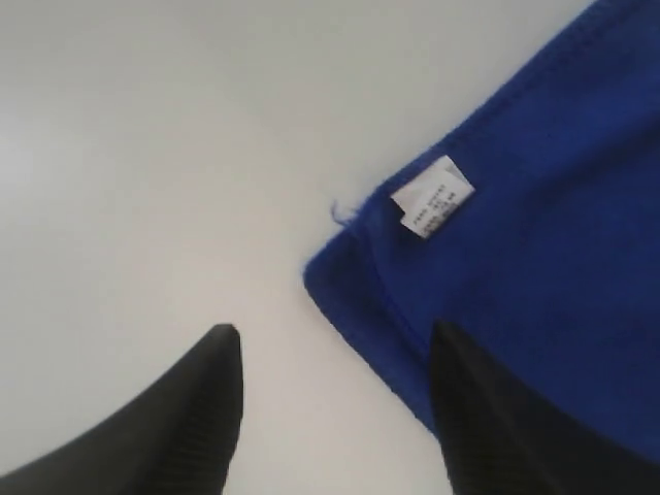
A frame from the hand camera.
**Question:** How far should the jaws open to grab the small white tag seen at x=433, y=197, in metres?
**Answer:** 0.020 metres

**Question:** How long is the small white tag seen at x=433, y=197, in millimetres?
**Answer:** 30 millimetres

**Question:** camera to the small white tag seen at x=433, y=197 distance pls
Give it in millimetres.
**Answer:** 198 millimetres

